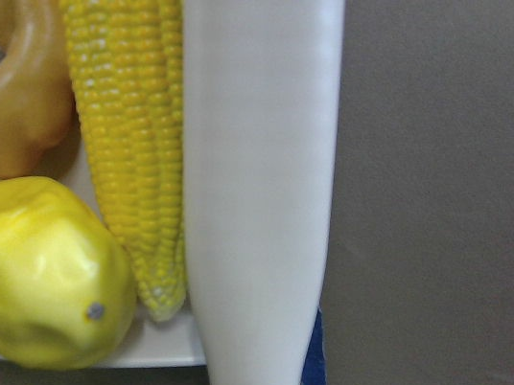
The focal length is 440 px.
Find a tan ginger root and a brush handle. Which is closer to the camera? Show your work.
Tan ginger root: pixel (16, 115), depth: about 15.4 cm
Brush handle: pixel (261, 57), depth: about 9.2 cm
Depths: 9.2 < 15.4
Closer: brush handle
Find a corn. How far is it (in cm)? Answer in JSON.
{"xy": [123, 42], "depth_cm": 12.2}
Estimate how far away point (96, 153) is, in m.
0.14
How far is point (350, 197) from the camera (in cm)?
17.8
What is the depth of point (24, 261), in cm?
12.8
